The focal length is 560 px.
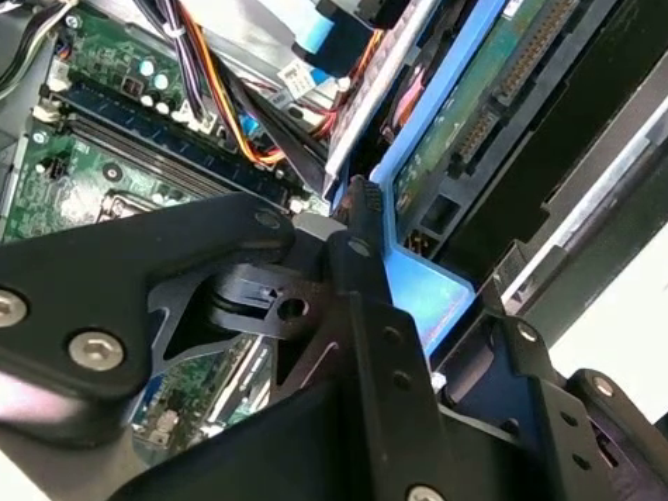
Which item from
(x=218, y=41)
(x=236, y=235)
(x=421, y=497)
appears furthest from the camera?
(x=218, y=41)

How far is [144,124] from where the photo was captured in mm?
315

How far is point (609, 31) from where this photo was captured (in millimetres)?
120

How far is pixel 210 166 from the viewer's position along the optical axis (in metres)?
0.319

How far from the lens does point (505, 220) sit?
13.7 cm

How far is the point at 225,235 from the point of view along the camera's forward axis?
100 mm

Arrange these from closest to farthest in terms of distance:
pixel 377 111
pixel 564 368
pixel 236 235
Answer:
1. pixel 236 235
2. pixel 377 111
3. pixel 564 368

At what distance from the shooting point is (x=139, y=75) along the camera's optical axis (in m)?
0.319

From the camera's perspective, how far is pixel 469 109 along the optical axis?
132mm

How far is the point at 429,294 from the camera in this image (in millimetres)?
129

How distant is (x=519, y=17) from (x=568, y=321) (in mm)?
116

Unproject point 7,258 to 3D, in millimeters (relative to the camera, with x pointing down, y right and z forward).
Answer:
(1, -43, 75)

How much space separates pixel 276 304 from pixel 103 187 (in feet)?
0.937

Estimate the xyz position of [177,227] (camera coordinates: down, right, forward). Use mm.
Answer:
(-4, -26, 96)

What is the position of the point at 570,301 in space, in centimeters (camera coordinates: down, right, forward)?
(1.8, 8.5, 19.5)

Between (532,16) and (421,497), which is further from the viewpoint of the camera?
(532,16)

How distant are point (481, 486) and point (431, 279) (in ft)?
0.188

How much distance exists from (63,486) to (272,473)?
0.076ft

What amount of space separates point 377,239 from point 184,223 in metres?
0.045

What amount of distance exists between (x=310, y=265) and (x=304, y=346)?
1.6cm

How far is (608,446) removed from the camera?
3.95 inches

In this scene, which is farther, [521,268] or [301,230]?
[521,268]

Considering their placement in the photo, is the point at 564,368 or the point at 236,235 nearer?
the point at 236,235
